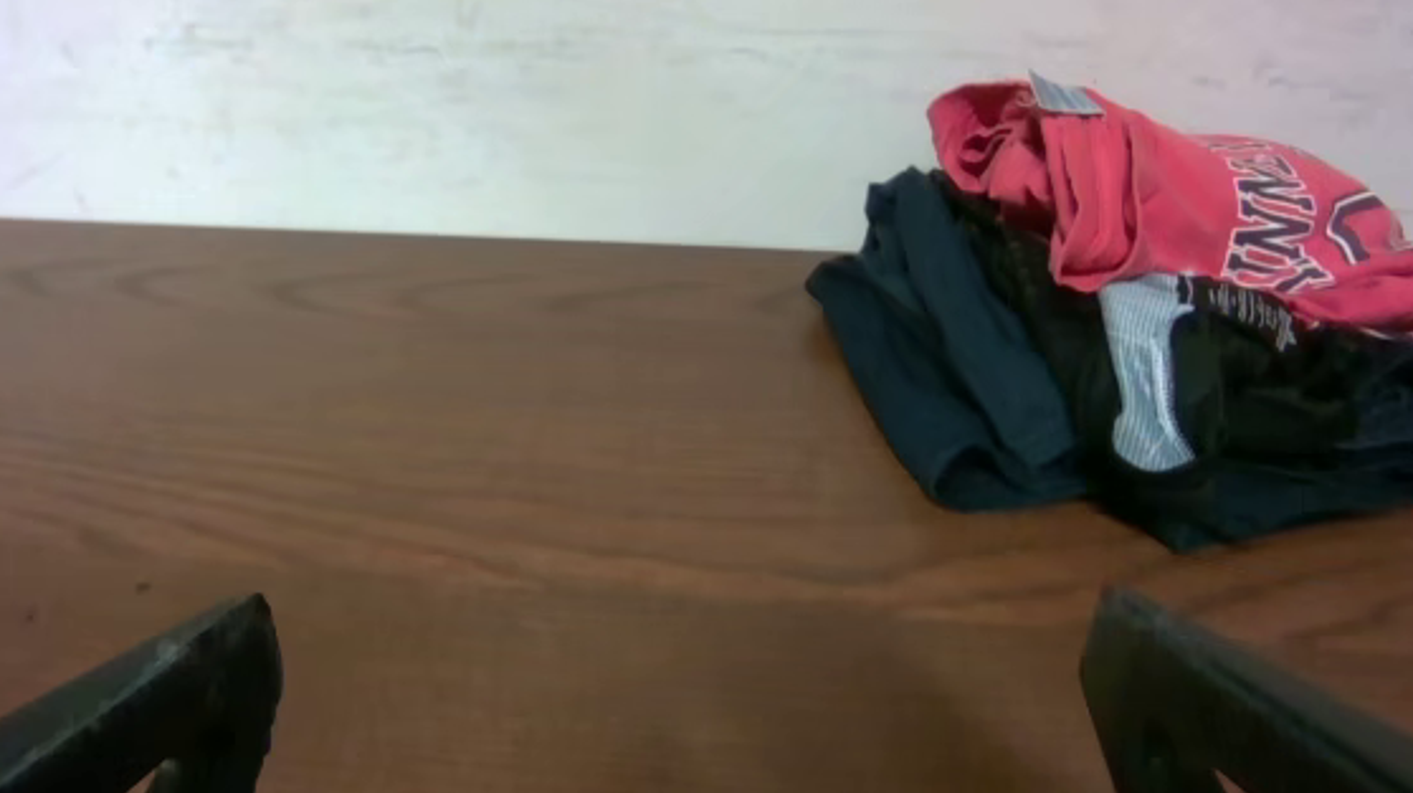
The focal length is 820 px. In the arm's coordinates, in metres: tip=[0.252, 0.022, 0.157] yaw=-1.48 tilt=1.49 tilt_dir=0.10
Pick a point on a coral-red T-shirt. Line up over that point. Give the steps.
Coral-red T-shirt: pixel (1188, 196)
Where the gripper would land: below the picture
Error right in the picture ≈ 0.242 m
Error up in the picture ≈ 0.314 m
Picture right, in the arm's axes = (cos(yaw), sin(yaw)) = (cos(-1.48), sin(-1.48)) = (0.091, -0.996)
Picture up, in the arm's axes = (-sin(yaw), cos(yaw)) = (0.996, 0.091)
Move = error right × picture right + error up × picture up = 0.242 × (0.091, -0.996) + 0.314 × (0.996, 0.091) = (0.335, -0.212) m
Goal = tip + move = (0.252, 0.022) + (0.335, -0.212) = (0.587, -0.190) m
Length of the move = √(0.335² + (-0.212)²) = 0.396 m
Lined up before the move (within 0.02 m)? 0.396 ≥ 0.02, so no
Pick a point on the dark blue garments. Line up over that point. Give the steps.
Dark blue garments: pixel (960, 363)
Where the gripper would land: below the picture
Error right in the picture ≈ 0.129 m
Error up in the picture ≈ 0.271 m
Picture right, in the arm's axes = (cos(yaw), sin(yaw)) = (cos(-1.48), sin(-1.48)) = (0.091, -0.996)
Picture up, in the arm's axes = (-sin(yaw), cos(yaw)) = (0.996, 0.091)
Move = error right × picture right + error up × picture up = 0.129 × (0.091, -0.996) + 0.271 × (0.996, 0.091) = (0.282, -0.104) m
Goal = tip + move = (0.252, 0.022) + (0.282, -0.104) = (0.534, -0.082) m
Length of the move = √(0.282² + (-0.104)²) = 0.301 m
Lined up before the move (within 0.02 m)? 0.301 ≥ 0.02, so no
